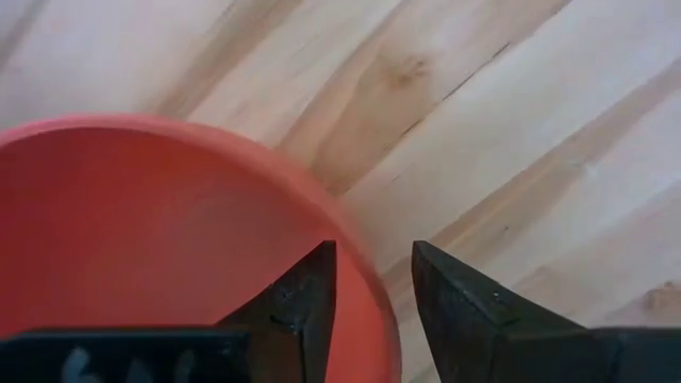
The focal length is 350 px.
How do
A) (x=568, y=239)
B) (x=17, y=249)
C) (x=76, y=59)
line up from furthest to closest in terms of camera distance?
(x=568, y=239)
(x=76, y=59)
(x=17, y=249)

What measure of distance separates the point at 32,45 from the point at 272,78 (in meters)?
0.11

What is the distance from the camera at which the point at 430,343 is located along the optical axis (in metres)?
0.09

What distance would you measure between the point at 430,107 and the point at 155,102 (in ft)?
0.41

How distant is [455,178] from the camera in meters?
0.17

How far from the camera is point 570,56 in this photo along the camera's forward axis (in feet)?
0.47

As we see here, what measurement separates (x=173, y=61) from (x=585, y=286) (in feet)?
0.77

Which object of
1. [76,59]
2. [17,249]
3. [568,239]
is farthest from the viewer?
[568,239]

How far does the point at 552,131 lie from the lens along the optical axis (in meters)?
0.16

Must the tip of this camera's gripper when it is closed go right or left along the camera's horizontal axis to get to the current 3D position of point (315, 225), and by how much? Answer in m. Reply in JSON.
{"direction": "left", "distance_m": 0.022}

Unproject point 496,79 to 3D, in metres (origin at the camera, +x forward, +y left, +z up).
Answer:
(0.149, -0.066, 0.050)

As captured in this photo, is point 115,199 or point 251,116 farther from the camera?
point 251,116

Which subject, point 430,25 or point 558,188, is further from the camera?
point 558,188

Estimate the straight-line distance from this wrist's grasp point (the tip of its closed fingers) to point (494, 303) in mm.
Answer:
48

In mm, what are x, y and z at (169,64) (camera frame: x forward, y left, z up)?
(152, 77, 58)

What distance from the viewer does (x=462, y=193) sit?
169mm

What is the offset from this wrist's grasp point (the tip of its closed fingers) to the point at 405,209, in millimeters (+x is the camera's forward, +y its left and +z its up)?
(64, -21, 12)

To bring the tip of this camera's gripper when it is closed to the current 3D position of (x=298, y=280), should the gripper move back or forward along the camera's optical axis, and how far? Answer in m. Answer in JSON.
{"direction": "back", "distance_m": 0.033}

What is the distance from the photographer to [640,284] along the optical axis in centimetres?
18.4

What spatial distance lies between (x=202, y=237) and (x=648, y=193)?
212 millimetres

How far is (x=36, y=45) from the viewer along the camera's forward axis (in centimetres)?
15.1

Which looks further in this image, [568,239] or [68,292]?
[568,239]

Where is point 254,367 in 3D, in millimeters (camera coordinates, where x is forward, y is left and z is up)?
(37, 10, -19)

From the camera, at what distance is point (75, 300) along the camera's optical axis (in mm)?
148

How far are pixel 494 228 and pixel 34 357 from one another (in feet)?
0.58

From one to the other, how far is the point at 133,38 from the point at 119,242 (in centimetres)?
8.9

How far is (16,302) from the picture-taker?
133 mm
